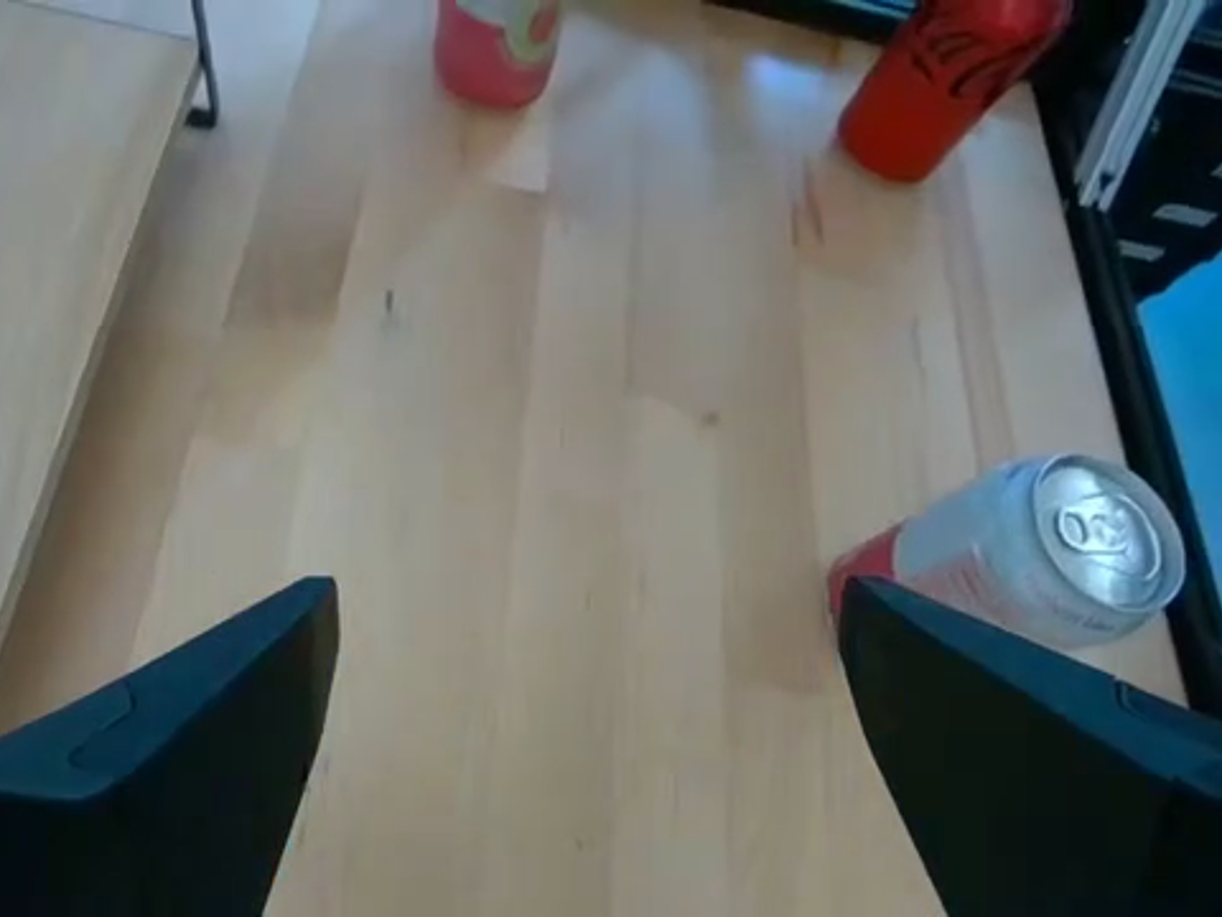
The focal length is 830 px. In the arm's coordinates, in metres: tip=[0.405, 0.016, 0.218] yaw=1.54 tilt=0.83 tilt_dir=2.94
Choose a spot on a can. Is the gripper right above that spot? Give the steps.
Can: at (1047, 551)
Going straight down, the gripper lands at: (422, 785)
Gap right in the picture ≈ 0.182 m
Gap up in the picture ≈ 0.060 m
Picture right, in the arm's axes = (cos(yaw), sin(yaw)) = (cos(1.54), sin(1.54)) = (0.031, 1.000)
Picture up, in the arm's axes = (-sin(yaw), cos(yaw)) = (-1.000, 0.031)
Move = gap right · picture right + gap up · picture up = 0.182 · (0.031, 1.000) + 0.060 · (-1.000, 0.031) = (-0.054, 0.184) m
New position = tip + move = (0.405, 0.016) + (-0.054, 0.184) = (0.351, 0.200) m
Length of the move = √((-0.054)² + 0.184²) = 0.192 m
Lined up (within 0.02 m)? 0.192 ≥ 0.02, so no
